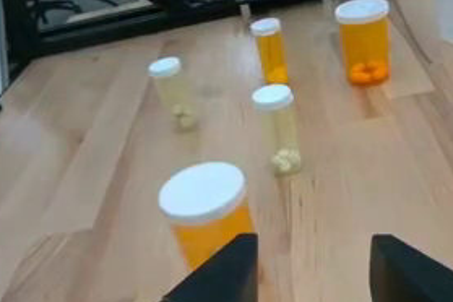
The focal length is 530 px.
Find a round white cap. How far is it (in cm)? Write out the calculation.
Pixel: (203, 192)
Opposite edges: (162, 207), (243, 179)
Apparent size = √((243 − 162)² + (207 − 179)²) = 86 px
True size ≈ 4.3 cm
Distance from the camera = focal length × true size ÷ apparent size = 530 × 4.3 ÷ 86 = 26.5 cm
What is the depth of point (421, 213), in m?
0.32
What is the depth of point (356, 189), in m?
0.35
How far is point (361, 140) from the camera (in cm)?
39.8
